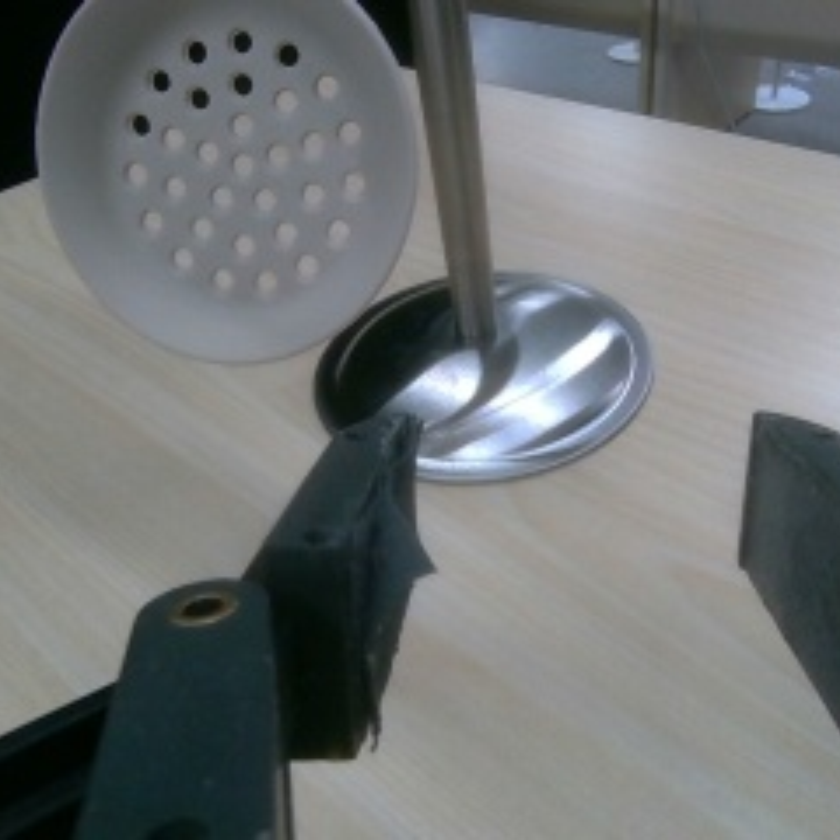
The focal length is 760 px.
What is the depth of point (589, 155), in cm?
49.4
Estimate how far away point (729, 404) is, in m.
0.31
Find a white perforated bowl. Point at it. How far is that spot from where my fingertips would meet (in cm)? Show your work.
Where the fingertips would meet: at (573, 464), depth: about 11.2 cm
White perforated bowl: at (229, 141), depth: about 19.0 cm
Ahead = object depth - fingertip depth = 19.0 - 11.2 = 7.8 cm
Right of the fingertips: about -8.0 cm
Down from the fingertips: about -7.6 cm
Straight-line distance = sqrt(ahead^2 + right^2 + down^2) = sqrt(7.8^2 + (-8.0)^2 + (-7.6)^2) = 13.5 cm
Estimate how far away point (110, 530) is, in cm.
27.7
